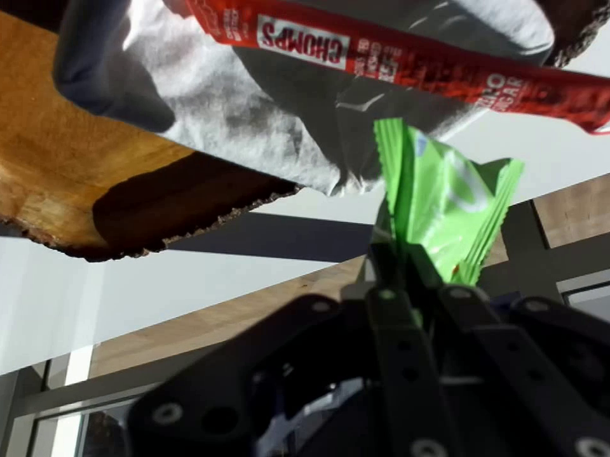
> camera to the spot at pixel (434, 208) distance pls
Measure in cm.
Approx. 16.6 cm.
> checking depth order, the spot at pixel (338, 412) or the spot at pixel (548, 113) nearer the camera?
The spot at pixel (338, 412).
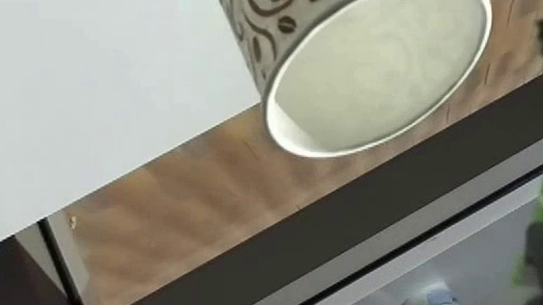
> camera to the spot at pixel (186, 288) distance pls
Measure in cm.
Approx. 61.1 cm.
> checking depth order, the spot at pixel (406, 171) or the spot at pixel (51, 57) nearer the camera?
The spot at pixel (51, 57).
